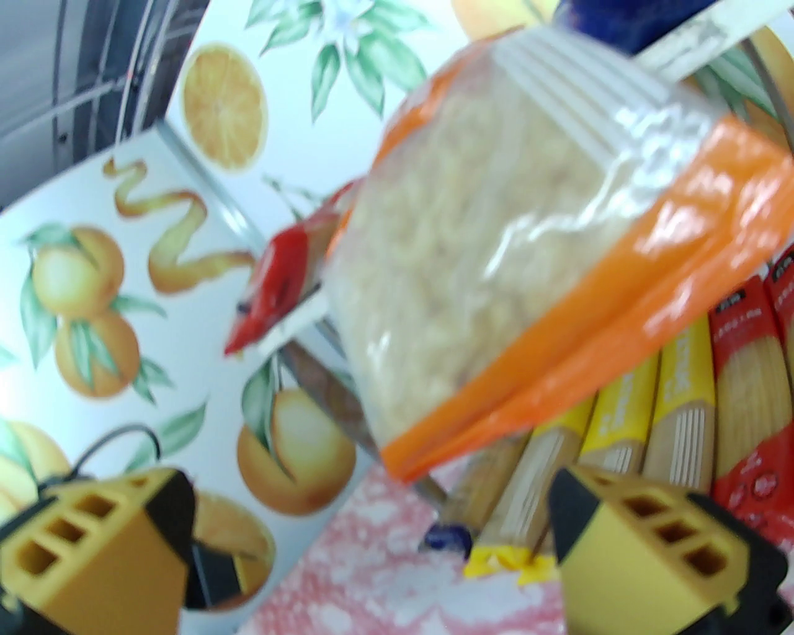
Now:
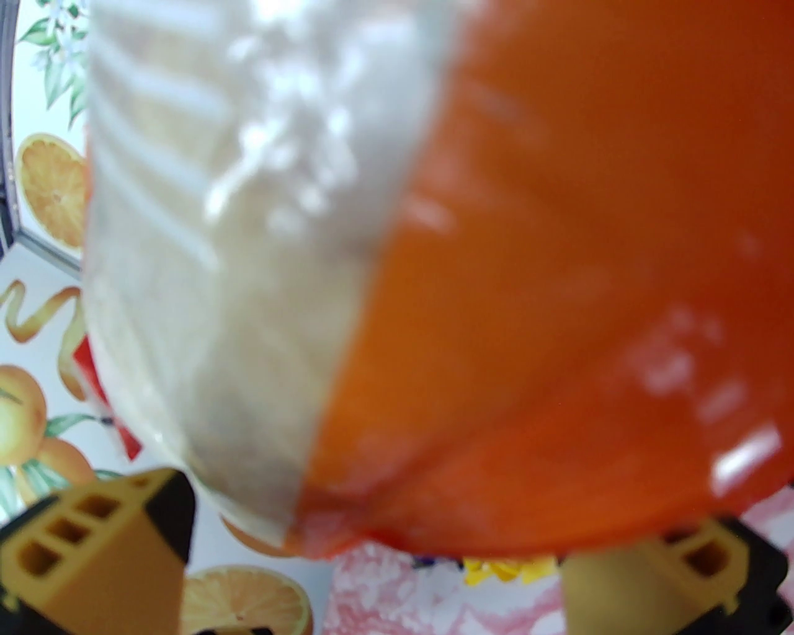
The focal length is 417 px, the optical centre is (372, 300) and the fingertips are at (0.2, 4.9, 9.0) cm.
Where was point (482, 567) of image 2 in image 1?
[489, 558]
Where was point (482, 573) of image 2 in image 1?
[486, 566]
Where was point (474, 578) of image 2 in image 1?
[472, 570]
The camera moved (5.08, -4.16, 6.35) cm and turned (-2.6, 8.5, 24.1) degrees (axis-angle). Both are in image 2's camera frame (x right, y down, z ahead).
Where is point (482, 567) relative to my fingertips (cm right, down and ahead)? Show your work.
Same point in image 1: (489, 558)
Lens distortion: too large to triangulate
Depth by eye ~ 24.8 cm
Right of the camera ~ 8.2 cm
Down from the camera ~ 19.8 cm
Offset = (right, down, depth) - fingertips = (8.2, 19.8, 24.8) - (0.2, 4.9, 9.0) = (8.0, 14.9, 15.8) cm
Is that point where the fingertips would close? no
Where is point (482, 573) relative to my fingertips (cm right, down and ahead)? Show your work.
Same point in image 1: (486, 566)
Lens distortion: too large to triangulate
Depth by eye ~ 25.7 cm
Right of the camera ~ 8.6 cm
Down from the camera ~ 21.2 cm
Offset = (right, down, depth) - fingertips = (8.6, 21.2, 25.7) - (0.2, 4.9, 9.0) = (8.4, 16.3, 16.7) cm
Is that point where the fingertips would close? no
